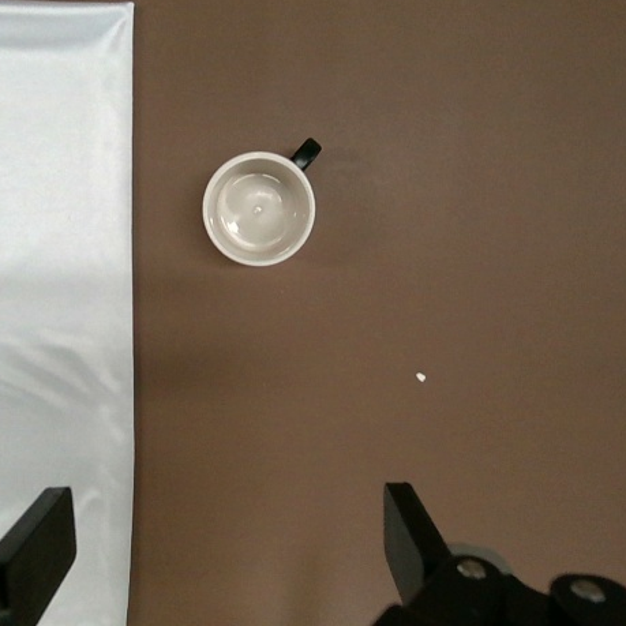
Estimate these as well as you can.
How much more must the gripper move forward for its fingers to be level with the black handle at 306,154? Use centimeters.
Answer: That'd be 31.4cm.
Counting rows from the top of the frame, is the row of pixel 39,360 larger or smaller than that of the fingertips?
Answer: The row number is smaller for pixel 39,360.
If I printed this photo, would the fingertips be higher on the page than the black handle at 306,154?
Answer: No.
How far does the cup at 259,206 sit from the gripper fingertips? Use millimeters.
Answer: It's 391mm.
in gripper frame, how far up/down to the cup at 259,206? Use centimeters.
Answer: The gripper should go 11.0cm up.
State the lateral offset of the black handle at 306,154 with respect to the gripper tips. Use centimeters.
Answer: 4.9cm right, approximately.
